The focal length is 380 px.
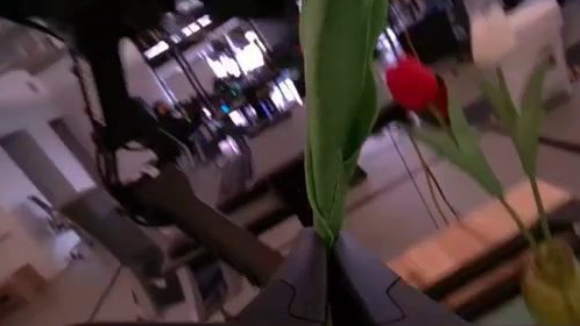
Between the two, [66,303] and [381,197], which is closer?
[381,197]

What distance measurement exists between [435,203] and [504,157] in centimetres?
52.1

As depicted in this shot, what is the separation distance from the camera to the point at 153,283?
149.8cm

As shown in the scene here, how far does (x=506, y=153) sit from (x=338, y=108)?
2.551m

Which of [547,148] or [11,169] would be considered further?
[11,169]

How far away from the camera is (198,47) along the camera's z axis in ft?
13.663

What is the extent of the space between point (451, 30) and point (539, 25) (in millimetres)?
2250

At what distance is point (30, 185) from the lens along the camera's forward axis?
502.5 cm

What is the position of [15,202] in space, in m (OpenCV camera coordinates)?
(-3.538, 0.505, 4.817)

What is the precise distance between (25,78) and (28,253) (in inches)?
89.50

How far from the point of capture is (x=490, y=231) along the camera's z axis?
1.802 ft

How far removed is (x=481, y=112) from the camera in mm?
2916

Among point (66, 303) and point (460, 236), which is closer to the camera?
point (460, 236)

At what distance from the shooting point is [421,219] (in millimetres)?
2128

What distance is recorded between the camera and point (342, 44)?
0.096 meters

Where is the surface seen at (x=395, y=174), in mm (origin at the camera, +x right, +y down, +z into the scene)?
(767, 83, 2749)

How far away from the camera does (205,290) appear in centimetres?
150.1

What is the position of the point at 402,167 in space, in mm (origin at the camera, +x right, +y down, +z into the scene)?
(829, 32, 2789)

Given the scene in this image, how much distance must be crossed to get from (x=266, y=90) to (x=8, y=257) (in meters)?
3.881

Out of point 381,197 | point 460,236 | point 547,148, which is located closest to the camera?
point 460,236

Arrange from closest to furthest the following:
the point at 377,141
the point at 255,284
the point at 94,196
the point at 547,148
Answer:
the point at 255,284, the point at 94,196, the point at 547,148, the point at 377,141

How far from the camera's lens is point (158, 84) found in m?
4.266

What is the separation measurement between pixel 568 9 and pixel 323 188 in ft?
16.461
